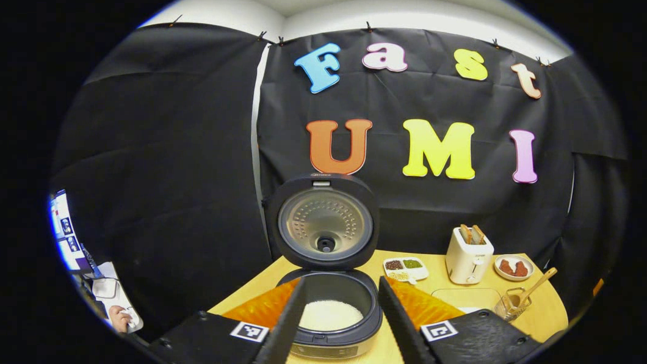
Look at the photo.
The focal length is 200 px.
Depth to the point at x=370, y=289, please. Round it. 32 centimeters.
Depth to the point at x=466, y=228, please. Round it. 50 centimeters.
Depth to the point at x=453, y=244, please. Round it. 53 centimeters.
